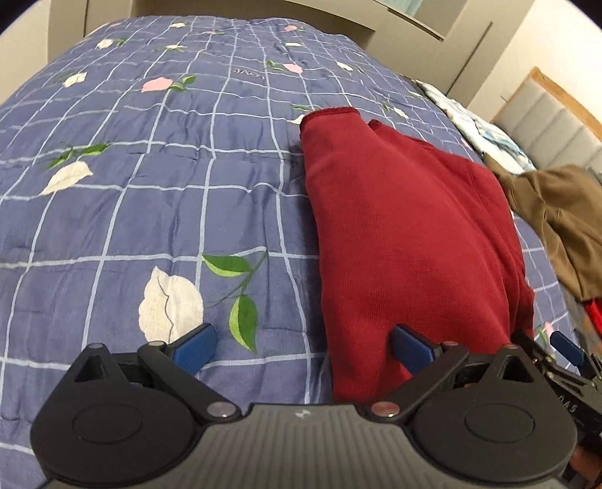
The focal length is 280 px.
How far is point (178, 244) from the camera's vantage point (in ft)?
0.543

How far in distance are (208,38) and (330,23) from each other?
3.755ft

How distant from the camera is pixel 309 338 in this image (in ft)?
0.530

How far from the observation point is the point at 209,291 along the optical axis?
0.510 ft

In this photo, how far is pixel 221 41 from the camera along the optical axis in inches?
18.83

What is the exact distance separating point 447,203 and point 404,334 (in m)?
0.118

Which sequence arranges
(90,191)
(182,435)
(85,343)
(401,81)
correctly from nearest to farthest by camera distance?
(182,435) → (85,343) → (90,191) → (401,81)

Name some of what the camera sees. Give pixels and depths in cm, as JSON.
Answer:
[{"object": "blue checked quilt", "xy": [151, 188], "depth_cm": 18.5}]

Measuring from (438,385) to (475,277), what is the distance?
0.395 feet

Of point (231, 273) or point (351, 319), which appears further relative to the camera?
point (231, 273)

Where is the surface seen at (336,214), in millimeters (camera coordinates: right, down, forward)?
(21, -30, 178)

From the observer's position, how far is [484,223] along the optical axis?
0.696ft

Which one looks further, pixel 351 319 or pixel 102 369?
pixel 351 319

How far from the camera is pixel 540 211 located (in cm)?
38.1

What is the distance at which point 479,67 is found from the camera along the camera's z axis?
1.347 metres

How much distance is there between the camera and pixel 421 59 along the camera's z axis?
4.353 ft

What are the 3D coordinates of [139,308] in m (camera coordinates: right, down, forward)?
(-0.090, 0.026, 0.134)

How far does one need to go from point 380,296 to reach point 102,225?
184 mm
